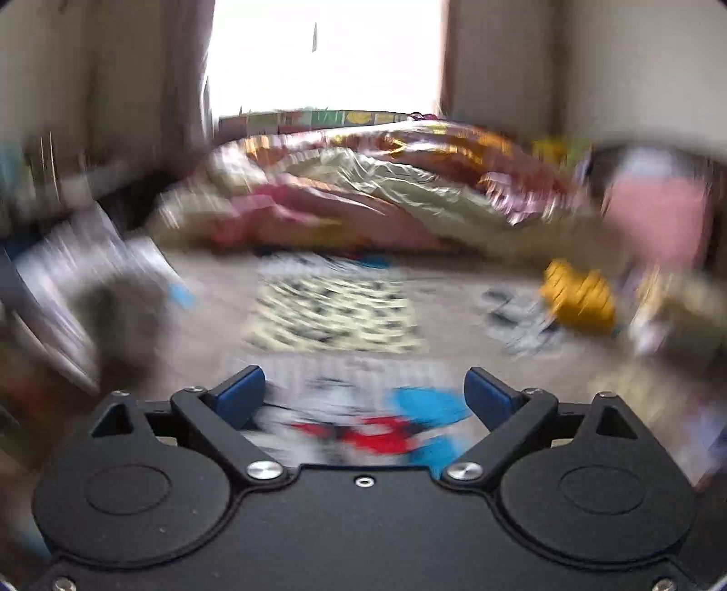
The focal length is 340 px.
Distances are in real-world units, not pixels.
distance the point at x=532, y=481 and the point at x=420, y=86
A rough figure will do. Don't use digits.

Two thousand two millimetres.

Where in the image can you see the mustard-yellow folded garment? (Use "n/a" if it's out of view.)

x=580, y=298

